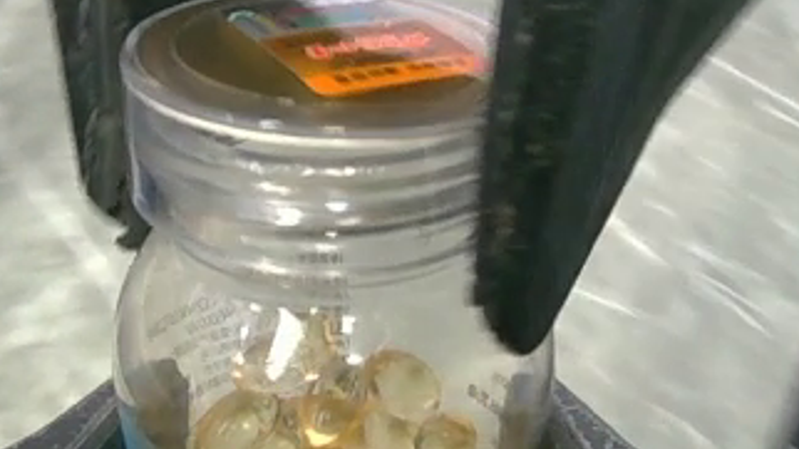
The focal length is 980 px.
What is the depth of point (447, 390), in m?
0.100
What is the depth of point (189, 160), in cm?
8.6
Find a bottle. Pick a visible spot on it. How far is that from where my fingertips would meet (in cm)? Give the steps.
Where the fingertips would meet: at (352, 387), depth ≈ 14.9 cm
Bottle: at (331, 420), depth ≈ 9.8 cm
Ahead = object depth - fingertip depth = 9.8 - 14.9 = -5.1 cm
Right of the fingertips ≈ 0.0 cm
Down from the fingertips ≈ -0.3 cm
Total distance = √(ahead² + right² + down²) = √((-5.1)² + 0.0² + (-0.3)²) = 5.1 cm
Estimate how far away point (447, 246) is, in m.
0.092
